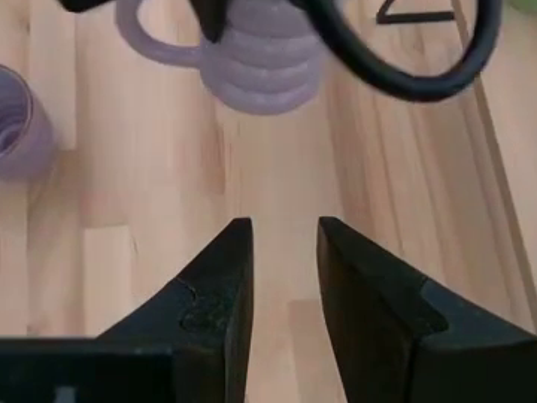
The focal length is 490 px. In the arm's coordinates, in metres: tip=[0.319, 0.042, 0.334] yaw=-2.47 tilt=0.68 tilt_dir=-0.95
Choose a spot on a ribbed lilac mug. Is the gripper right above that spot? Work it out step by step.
Ribbed lilac mug: pixel (255, 52)
Spot straight below the gripper: (239, 294)
Gap right in the image ≈ 0.003 m
Gap up in the image ≈ 0.127 m
Image right, in the arm's axes = (cos(yaw), sin(yaw)) = (cos(-2.47), sin(-2.47)) = (-0.783, -0.622)
Image up, in the arm's axes = (-sin(yaw), cos(yaw)) = (0.622, -0.783)
Move = gap right · image right + gap up · image up = 0.003 · (-0.783, -0.622) + 0.127 · (0.622, -0.783) = (0.077, -0.101) m
Goal = tip + move = (0.319, 0.042) + (0.077, -0.101) = (0.396, -0.059) m
Distance to move = √(0.077² + (-0.101)²) = 0.127 m
Lined up (within 0.02 m)? 0.127 ≥ 0.02, so no
